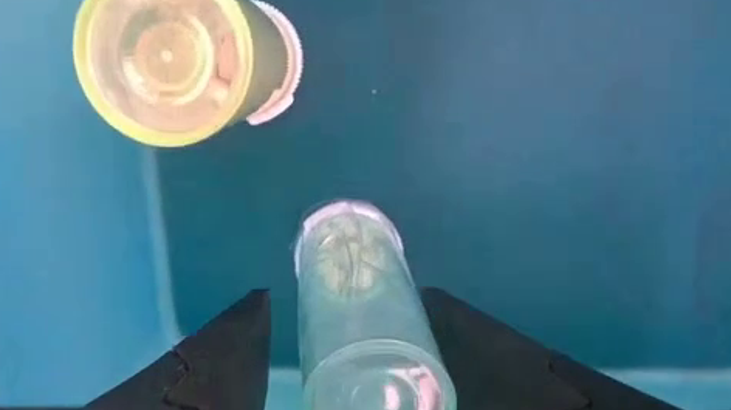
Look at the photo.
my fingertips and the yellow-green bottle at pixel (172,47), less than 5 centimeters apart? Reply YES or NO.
NO
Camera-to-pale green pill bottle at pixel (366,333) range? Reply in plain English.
The pale green pill bottle at pixel (366,333) sits 7.7 centimeters from the camera.
